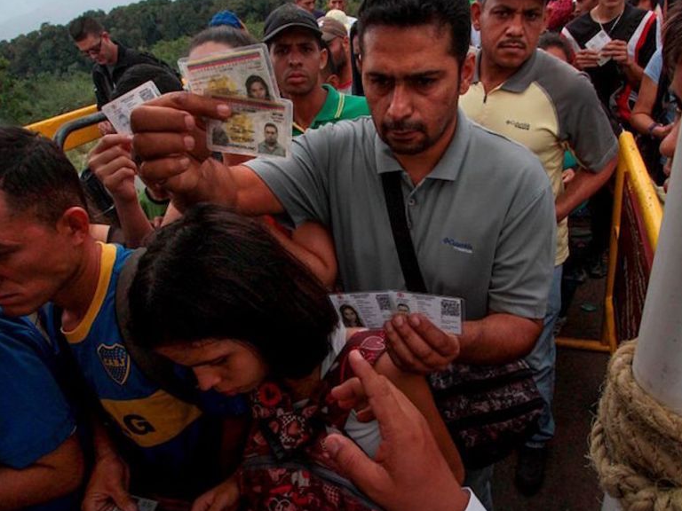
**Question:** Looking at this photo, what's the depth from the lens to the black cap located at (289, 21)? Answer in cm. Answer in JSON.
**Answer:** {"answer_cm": 159.1}

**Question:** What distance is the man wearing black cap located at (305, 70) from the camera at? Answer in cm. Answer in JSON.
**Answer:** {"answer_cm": 154.4}

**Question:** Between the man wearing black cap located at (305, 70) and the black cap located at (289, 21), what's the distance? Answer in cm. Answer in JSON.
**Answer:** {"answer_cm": 15.4}

